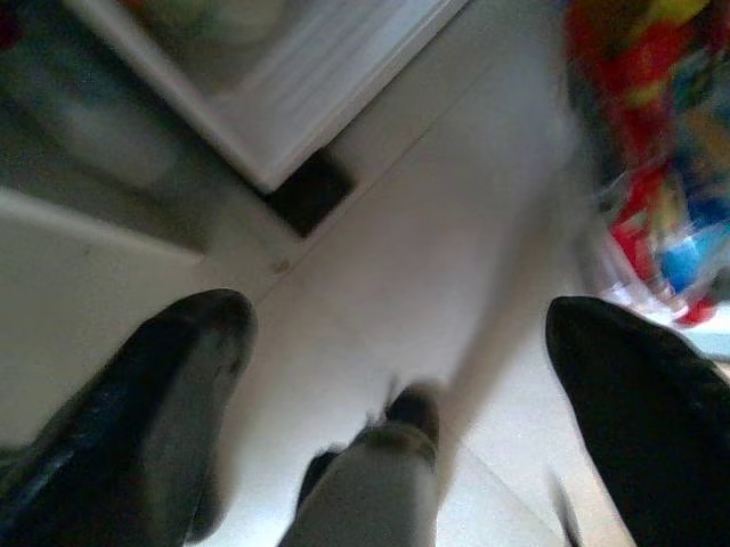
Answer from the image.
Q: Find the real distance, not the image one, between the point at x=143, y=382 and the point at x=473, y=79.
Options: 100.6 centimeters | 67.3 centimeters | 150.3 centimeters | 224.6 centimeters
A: 67.3 centimeters
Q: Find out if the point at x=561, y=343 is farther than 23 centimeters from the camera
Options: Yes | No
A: No
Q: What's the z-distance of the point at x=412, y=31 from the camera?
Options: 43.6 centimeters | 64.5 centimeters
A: 64.5 centimeters
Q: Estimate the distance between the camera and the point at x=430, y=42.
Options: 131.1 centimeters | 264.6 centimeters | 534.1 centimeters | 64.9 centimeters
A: 64.9 centimeters
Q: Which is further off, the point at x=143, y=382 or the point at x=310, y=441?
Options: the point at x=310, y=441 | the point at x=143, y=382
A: the point at x=310, y=441
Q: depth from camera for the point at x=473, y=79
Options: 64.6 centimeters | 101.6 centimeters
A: 64.6 centimeters
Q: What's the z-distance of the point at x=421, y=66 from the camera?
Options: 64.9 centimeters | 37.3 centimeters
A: 64.9 centimeters
